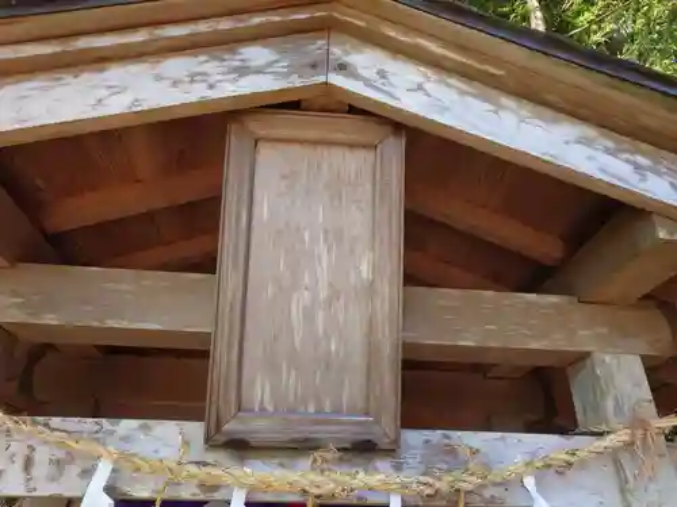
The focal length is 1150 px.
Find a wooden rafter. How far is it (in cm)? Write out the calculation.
Pixel: (130, 199)
Opposite edges: (41, 219), (222, 177)
Span in pixels = √((222 - 41)² + (219 - 177)²) = 186 px
True span ≈ 40.5 cm
Distance from the camera = focal length · true span / span in pixels = 1150 · 40.5 / 186 = 250.4 cm
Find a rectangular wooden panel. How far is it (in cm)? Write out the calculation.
Pixel: (308, 283)
Opposite edges: (299, 445), (316, 115)
Span in pixels = √((316 - 299)² + (445 - 115)²) = 330 px
True span ≈ 61.3 cm
Distance from the camera = focal length · true span / span in pixels = 1150 · 61.3 / 330 = 213.6 cm
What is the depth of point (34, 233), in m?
2.458
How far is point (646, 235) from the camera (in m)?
2.179
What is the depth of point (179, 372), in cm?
309.1
